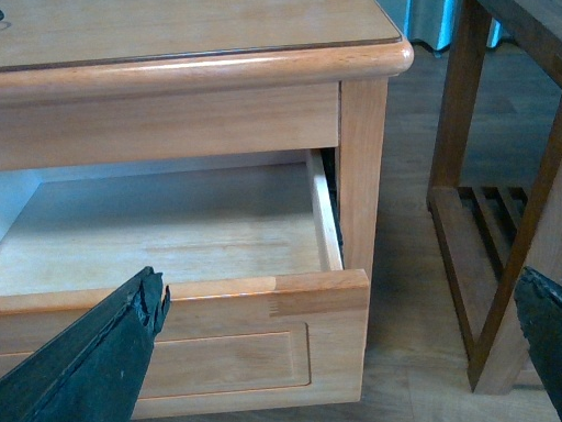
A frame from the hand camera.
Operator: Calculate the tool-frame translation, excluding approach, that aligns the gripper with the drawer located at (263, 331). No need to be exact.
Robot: Left 3 cm / down 16 cm.
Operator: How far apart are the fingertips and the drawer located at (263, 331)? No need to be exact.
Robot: 20 cm.
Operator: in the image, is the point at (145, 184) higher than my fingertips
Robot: Yes.
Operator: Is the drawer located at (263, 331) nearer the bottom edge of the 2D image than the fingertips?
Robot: Yes.
